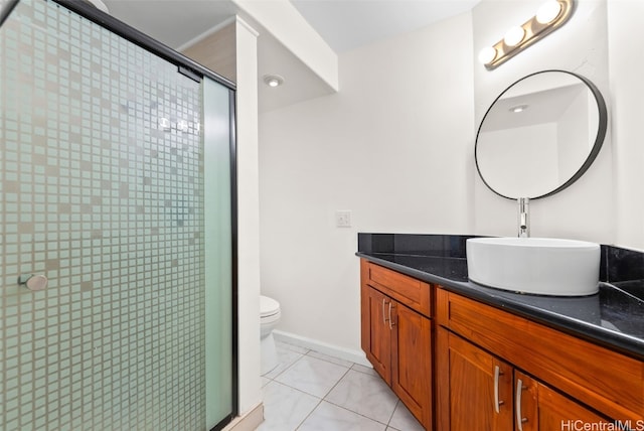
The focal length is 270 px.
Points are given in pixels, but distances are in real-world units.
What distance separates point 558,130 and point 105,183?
183 cm

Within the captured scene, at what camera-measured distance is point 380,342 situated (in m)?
1.51

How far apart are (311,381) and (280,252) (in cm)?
97

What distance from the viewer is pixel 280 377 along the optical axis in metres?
1.72

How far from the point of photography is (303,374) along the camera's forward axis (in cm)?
175

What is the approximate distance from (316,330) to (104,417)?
4.68 ft

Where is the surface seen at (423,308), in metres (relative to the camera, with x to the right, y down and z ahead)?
(0.44, 0.41, 1.17)

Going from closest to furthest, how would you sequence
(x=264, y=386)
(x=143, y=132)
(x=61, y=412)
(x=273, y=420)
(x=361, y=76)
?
1. (x=61, y=412)
2. (x=143, y=132)
3. (x=273, y=420)
4. (x=264, y=386)
5. (x=361, y=76)

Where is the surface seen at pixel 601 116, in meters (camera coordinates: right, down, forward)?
(1.12, -0.40, 1.07)

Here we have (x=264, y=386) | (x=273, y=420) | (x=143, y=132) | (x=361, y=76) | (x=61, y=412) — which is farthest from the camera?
(x=361, y=76)

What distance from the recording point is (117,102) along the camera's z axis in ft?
2.93

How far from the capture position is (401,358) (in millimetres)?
1315

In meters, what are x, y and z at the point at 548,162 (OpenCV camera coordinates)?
(1.05, -0.25, 1.25)

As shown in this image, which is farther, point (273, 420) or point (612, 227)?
point (273, 420)

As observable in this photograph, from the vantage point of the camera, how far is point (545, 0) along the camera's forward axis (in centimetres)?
126

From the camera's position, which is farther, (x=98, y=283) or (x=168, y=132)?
(x=168, y=132)

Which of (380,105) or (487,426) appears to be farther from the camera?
(380,105)

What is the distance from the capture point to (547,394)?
70cm

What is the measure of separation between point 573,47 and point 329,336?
2.13 metres

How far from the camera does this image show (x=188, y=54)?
1489mm

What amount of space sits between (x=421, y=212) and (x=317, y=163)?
0.85 m

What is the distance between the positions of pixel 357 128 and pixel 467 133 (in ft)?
2.32

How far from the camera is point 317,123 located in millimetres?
2078
